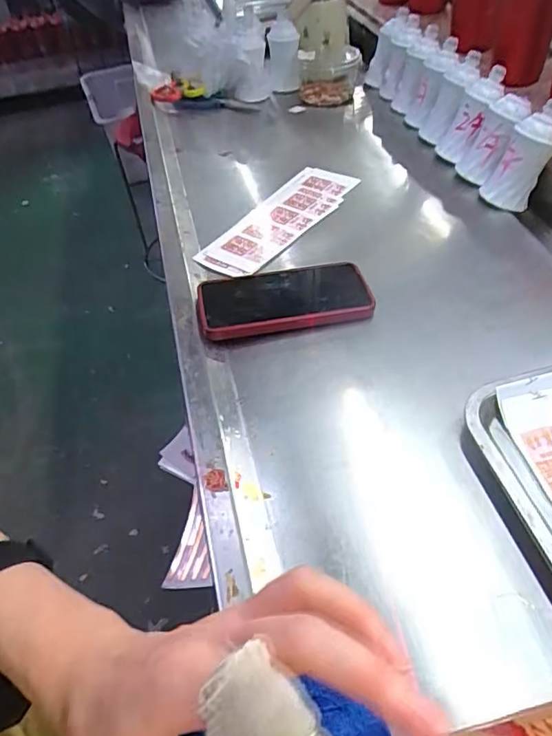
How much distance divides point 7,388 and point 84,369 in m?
0.20

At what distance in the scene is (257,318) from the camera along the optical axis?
515mm

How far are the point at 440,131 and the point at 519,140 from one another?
21.5 cm

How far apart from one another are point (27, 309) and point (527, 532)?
5.595 ft

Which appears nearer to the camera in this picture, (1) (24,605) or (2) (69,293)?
(1) (24,605)

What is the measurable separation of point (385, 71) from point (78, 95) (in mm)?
1863

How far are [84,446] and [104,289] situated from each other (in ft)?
2.07

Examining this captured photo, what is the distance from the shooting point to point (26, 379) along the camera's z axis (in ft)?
5.11

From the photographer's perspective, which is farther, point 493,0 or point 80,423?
point 80,423

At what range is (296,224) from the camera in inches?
25.71

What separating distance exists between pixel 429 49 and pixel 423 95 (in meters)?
0.13

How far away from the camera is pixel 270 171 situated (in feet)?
3.40

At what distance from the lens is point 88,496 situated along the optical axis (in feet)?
4.07

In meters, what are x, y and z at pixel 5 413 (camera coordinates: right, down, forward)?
(-0.724, 0.122, 1.442)

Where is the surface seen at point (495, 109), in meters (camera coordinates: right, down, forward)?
(0.281, -0.330, 0.689)

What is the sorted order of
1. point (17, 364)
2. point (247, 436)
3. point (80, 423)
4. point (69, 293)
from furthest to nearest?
point (69, 293) → point (17, 364) → point (80, 423) → point (247, 436)

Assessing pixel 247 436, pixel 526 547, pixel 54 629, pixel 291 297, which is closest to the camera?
pixel 54 629

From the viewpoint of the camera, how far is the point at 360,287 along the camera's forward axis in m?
0.54

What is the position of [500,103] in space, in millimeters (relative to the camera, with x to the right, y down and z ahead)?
(287, -339, 691)

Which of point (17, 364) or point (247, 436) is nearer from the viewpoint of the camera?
point (247, 436)

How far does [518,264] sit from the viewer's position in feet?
2.07

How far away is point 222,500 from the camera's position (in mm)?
392

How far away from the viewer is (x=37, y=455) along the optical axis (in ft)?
4.45
